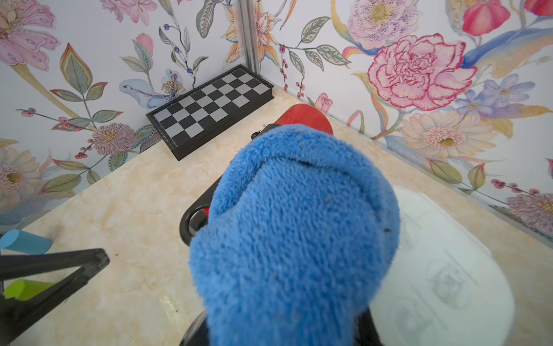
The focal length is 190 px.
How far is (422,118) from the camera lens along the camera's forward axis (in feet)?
1.26

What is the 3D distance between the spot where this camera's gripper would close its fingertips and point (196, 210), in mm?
109

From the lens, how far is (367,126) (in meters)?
0.49

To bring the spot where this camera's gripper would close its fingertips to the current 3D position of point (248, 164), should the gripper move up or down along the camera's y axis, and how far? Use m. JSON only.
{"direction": "up", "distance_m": 0.051}

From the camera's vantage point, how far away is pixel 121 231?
38.1 cm

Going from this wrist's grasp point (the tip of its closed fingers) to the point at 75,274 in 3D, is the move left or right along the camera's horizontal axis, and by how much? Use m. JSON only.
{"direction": "left", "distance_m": 0.134}

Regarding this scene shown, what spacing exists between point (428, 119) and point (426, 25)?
156 millimetres

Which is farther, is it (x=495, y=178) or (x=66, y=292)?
(x=495, y=178)

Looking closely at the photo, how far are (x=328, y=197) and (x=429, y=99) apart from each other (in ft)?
1.40

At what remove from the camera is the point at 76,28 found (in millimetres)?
346

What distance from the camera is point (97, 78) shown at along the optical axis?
403 mm

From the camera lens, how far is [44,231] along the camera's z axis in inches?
15.28

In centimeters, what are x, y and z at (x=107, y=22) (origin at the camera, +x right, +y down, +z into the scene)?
(-31.2, -25.6, 37.1)

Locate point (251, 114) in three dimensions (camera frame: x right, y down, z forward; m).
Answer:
(-0.053, -0.134, 0.547)

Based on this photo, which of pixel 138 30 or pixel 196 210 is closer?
pixel 196 210

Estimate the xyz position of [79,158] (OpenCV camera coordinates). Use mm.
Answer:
(-448, -15, 453)

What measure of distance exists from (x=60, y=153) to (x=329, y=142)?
1.952 feet

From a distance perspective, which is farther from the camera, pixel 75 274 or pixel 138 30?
pixel 138 30

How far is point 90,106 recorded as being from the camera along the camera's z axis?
1.373 ft

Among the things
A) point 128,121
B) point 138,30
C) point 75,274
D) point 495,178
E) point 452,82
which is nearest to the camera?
point 75,274

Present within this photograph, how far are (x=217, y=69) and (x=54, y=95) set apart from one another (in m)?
0.37

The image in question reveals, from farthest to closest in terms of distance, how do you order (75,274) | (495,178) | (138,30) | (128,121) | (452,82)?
(128,121) > (138,30) > (495,178) > (452,82) > (75,274)

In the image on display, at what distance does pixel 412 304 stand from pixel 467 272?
41 mm

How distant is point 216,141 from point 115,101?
0.785 ft

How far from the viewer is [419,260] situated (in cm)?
11.5

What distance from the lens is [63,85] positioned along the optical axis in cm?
37.1

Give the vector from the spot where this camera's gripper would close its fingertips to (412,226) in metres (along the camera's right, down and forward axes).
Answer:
(0.093, -0.013, 0.032)
